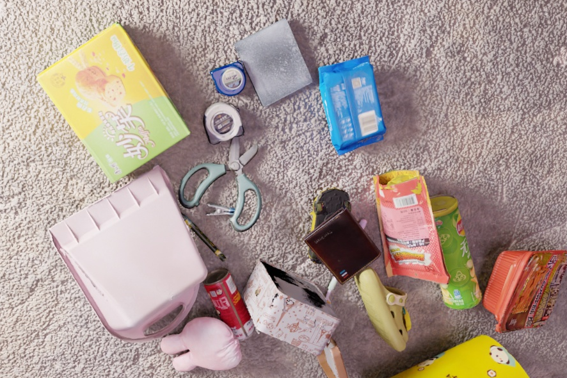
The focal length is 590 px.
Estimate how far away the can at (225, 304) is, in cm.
109.3
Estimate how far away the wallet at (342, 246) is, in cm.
106.0
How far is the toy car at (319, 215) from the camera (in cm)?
107.4
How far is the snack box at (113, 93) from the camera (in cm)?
95.5
